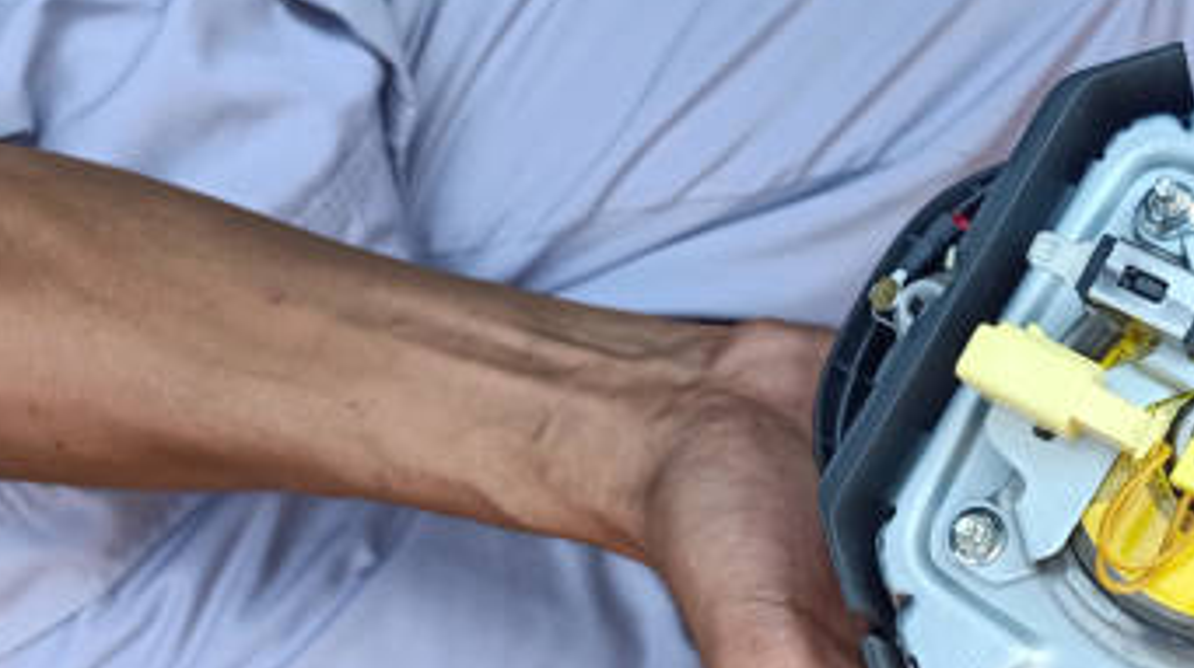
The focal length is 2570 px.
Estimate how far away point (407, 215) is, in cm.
68.6
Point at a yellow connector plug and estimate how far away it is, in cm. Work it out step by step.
Location: (1055, 386)
Opposite edges: (968, 344), (1157, 438)
Span in pixels = √((1157 - 968)² + (438 - 344)²) = 211 px
True span ≈ 3.9 cm
Distance = focal length × true span / span in pixels = 2570 × 3.9 / 211 = 47.5 cm
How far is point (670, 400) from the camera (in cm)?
59.7
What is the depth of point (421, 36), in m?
0.688
